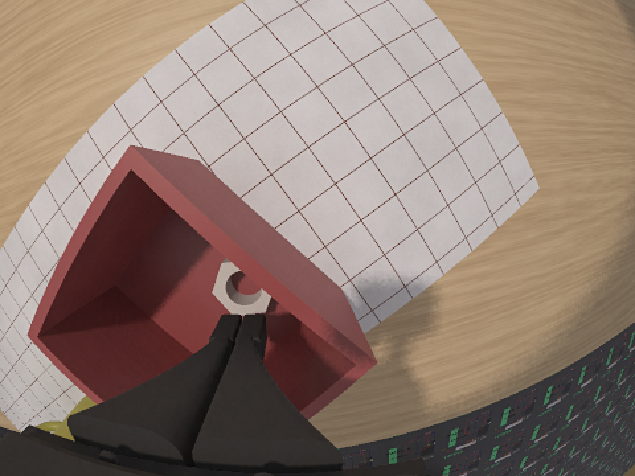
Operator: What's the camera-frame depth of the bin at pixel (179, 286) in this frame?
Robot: The camera is 18.0 centimetres from the bin at pixel (179, 286).
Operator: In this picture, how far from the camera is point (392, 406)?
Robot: The camera is 21.5 centimetres from point (392, 406).
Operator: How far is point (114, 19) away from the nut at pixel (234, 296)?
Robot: That's roughly 21.3 centimetres.
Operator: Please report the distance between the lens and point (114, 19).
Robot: Its depth is about 14.6 centimetres.
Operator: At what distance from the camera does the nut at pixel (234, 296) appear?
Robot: Maybe 17.4 centimetres.
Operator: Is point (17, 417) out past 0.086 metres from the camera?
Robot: Yes.
